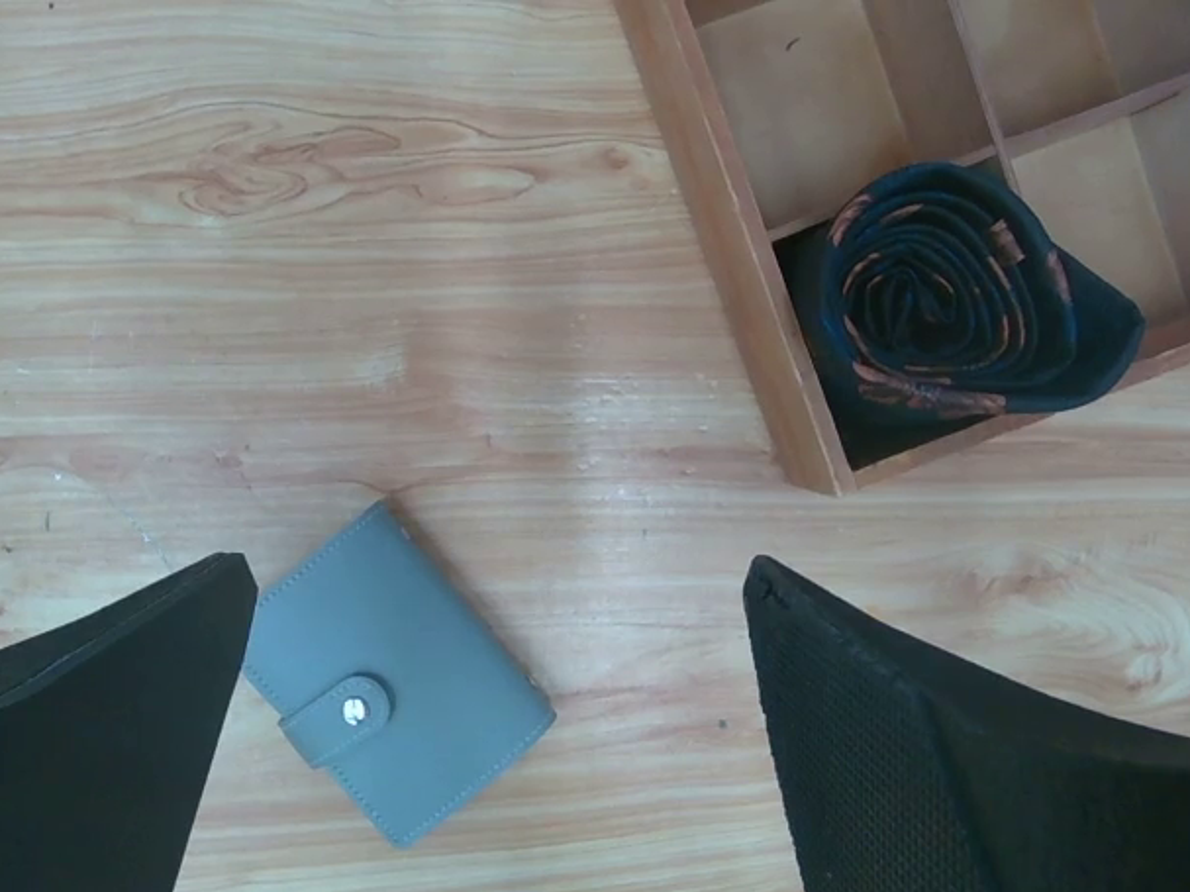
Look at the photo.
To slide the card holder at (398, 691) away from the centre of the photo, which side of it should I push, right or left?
right
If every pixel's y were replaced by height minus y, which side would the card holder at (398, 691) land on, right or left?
left
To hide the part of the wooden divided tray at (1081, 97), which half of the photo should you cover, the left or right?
right
